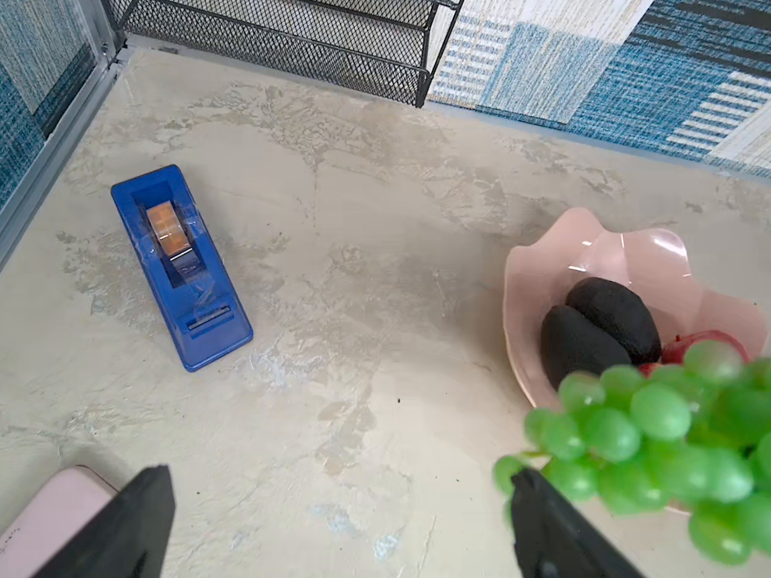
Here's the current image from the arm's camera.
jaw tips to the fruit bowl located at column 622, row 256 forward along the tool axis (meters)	0.306
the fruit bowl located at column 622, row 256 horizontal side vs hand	right
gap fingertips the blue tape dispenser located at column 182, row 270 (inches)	10.9
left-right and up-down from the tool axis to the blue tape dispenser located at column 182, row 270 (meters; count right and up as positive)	-0.124, -0.073
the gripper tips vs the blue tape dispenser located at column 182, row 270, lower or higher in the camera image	lower
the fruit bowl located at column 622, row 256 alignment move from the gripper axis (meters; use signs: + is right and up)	0.286, -0.098
